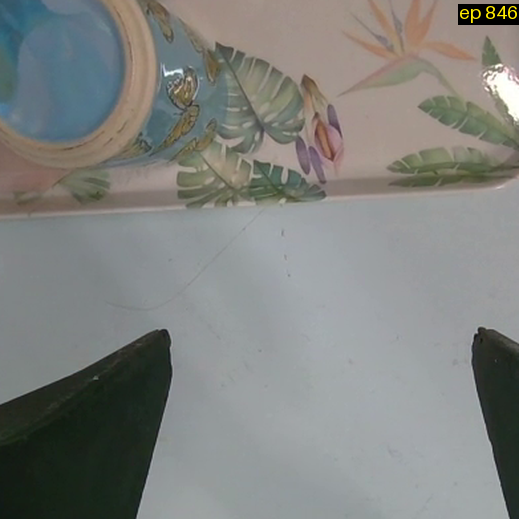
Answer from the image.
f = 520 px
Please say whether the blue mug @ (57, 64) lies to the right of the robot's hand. nope
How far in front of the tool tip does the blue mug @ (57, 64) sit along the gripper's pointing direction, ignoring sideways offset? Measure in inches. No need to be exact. 4 inches or so.
